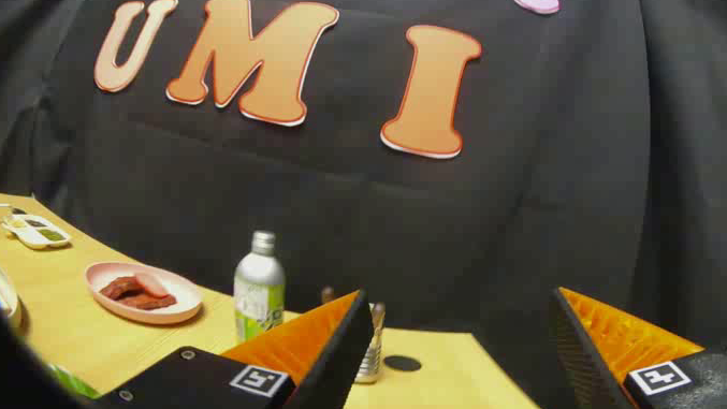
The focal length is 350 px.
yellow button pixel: not in view
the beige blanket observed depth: no beige blanket in view
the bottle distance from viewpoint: 41 centimeters
